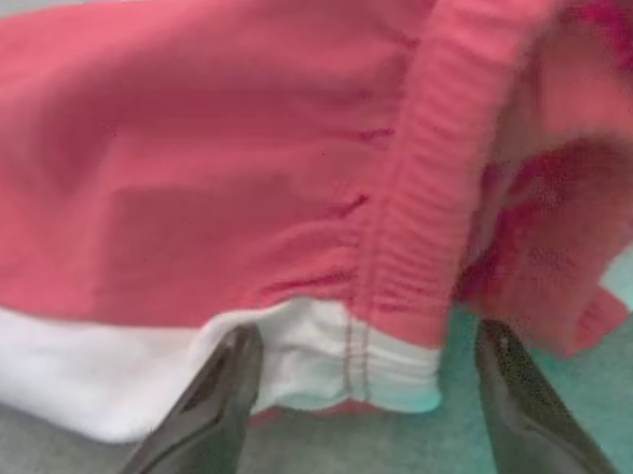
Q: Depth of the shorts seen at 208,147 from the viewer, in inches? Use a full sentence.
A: In camera coordinates, the shorts seen at 208,147 has a depth of 4.3 inches.
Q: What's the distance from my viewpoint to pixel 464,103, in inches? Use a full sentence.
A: The distance from the camera to pixel 464,103 is 3.1 inches.
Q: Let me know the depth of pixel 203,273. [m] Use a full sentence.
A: In this image, the depth of pixel 203,273 is roughly 0.114 meters.
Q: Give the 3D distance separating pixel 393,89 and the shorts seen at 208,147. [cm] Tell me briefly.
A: Straight-line distance, pixel 393,89 to the shorts seen at 208,147: 3.9 centimeters.
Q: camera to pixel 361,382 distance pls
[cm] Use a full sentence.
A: The z-distance from the camera to pixel 361,382 is 10.3 centimeters.
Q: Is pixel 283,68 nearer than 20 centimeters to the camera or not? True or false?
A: true
